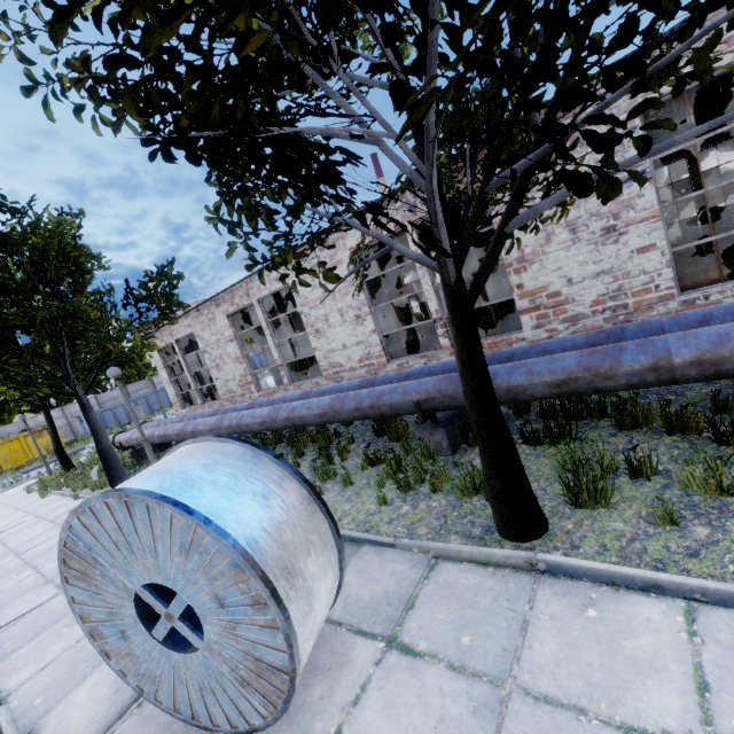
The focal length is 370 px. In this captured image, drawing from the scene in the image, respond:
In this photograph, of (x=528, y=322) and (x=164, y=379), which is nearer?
(x=528, y=322)

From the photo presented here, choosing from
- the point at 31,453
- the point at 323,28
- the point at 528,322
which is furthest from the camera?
the point at 31,453

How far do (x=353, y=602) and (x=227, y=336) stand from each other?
1216 cm

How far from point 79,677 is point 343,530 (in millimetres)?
3129

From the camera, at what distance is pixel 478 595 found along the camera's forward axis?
3.22 meters

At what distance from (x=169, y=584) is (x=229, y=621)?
0.50m

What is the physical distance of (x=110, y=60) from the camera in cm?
223

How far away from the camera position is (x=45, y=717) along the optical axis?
3533 millimetres

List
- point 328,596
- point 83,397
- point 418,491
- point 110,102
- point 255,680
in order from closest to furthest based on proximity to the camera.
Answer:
1. point 255,680
2. point 328,596
3. point 110,102
4. point 418,491
5. point 83,397

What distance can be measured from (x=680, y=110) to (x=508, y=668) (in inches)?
459

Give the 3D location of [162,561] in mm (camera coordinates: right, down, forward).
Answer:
(-1392, 1322, 2496)

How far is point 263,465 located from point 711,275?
14881 mm

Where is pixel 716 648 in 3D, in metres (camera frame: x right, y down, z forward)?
(2.16, 1.74, 2.27)

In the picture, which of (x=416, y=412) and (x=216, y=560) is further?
(x=416, y=412)

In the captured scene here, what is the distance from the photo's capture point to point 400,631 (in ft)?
10.3

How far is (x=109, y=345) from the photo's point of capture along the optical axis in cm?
1020

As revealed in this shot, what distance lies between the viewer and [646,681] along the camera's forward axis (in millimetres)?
2225

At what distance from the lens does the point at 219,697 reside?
272 cm

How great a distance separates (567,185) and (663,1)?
0.91m

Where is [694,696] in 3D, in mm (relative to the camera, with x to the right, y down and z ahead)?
(1858, 1871, 2082)

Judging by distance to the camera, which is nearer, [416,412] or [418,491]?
[418,491]

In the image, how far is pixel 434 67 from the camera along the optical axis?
216cm

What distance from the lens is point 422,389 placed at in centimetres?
592
